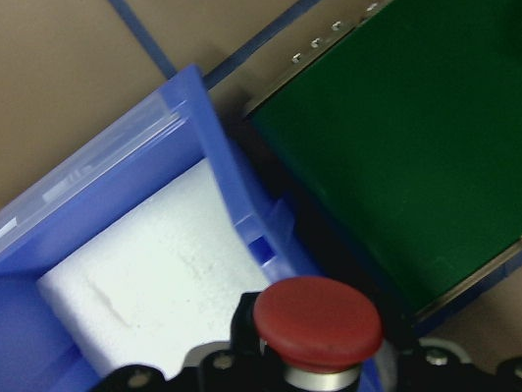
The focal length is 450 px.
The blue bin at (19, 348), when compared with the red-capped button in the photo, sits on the left.
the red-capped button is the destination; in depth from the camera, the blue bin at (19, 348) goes closer
